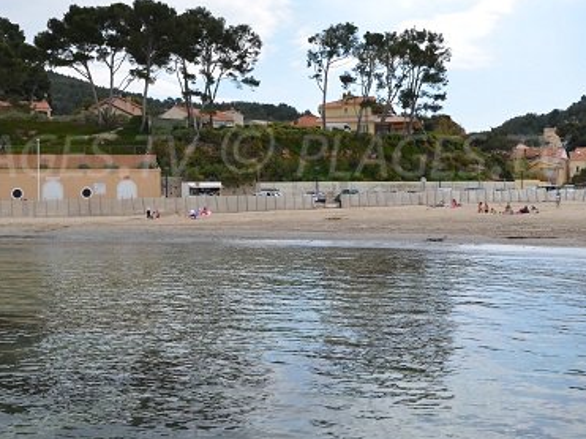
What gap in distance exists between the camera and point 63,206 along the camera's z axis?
5459 centimetres

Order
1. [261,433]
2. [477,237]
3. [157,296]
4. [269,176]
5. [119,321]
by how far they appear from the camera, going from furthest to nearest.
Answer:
1. [269,176]
2. [477,237]
3. [157,296]
4. [119,321]
5. [261,433]

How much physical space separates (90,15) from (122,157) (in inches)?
845

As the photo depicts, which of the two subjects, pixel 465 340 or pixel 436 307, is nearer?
pixel 465 340

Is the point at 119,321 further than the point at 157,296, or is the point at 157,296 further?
the point at 157,296

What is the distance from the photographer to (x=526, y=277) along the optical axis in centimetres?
2535

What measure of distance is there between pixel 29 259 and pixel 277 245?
39.7ft

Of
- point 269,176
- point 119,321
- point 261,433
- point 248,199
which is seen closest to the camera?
point 261,433

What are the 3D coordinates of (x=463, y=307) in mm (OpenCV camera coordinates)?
(4017, 2059, 19251)

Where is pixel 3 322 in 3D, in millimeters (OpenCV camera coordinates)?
(-6090, 2174, 17248)

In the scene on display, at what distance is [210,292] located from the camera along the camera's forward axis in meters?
22.0

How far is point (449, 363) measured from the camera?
13.3 m

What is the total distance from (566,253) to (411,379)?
76.3 ft

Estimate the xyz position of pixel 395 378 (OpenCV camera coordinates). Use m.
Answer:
(1.54, 2.38, 12.32)

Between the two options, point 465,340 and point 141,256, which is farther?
point 141,256

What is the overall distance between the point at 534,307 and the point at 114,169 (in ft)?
148

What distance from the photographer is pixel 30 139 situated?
218 feet

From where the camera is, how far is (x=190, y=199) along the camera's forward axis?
56.3 m

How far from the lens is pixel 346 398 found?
11.2 metres

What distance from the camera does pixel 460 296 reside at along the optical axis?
21093 mm

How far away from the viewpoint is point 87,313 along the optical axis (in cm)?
1856

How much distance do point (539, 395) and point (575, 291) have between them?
1139 centimetres

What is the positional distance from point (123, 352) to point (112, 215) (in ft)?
139
